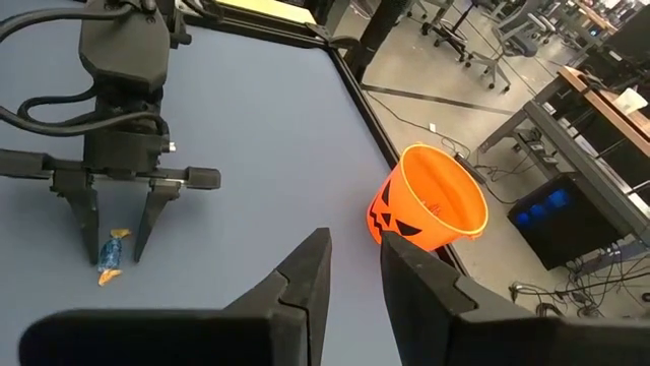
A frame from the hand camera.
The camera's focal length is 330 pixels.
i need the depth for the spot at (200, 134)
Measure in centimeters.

46.0 cm

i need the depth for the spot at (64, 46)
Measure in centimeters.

44.0 cm

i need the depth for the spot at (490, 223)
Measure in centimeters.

225.4 cm

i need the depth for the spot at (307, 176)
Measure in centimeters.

50.7 cm

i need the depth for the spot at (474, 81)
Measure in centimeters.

379.9 cm

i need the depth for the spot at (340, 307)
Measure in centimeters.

40.4 cm

